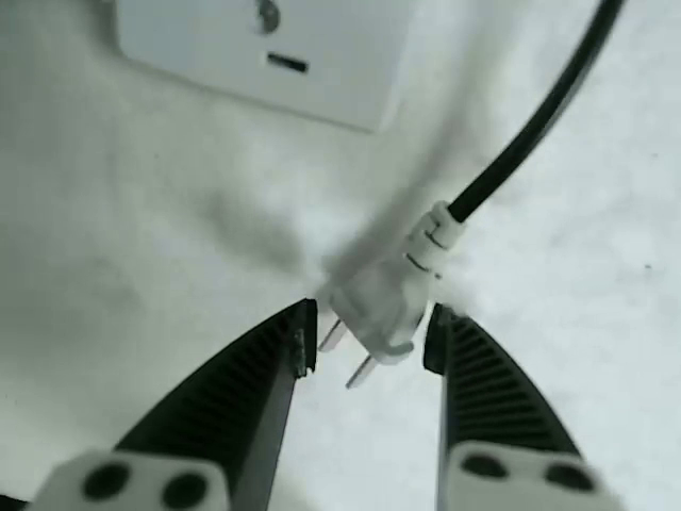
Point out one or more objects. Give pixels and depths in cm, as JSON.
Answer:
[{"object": "white socket plate", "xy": [266, 43], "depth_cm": 7.8}, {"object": "metal prongs", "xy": [334, 333], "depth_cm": 13.1}, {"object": "white two-prong plug", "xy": [371, 289], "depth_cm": 11.5}]

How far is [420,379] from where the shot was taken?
0.478ft

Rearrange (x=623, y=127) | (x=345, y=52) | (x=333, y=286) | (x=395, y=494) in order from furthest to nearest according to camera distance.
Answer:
(x=395, y=494)
(x=333, y=286)
(x=623, y=127)
(x=345, y=52)

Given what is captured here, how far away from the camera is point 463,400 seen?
9.4cm

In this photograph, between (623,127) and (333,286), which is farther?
(333,286)

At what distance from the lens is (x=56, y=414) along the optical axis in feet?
0.536

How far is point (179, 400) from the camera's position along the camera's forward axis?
0.305ft

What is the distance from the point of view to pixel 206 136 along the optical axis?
0.106 metres

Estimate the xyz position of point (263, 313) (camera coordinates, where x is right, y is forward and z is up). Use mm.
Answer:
(-24, 134, -16)

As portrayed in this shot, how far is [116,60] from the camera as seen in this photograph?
98mm

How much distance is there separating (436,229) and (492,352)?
0.031 meters

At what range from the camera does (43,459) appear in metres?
0.179

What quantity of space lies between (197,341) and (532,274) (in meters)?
0.095

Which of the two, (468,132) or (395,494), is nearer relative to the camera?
(468,132)

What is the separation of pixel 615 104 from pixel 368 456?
132mm

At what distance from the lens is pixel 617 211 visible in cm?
11.1

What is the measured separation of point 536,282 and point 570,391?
0.045 meters

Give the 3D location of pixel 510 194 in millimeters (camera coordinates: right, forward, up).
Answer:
(37, 110, 14)
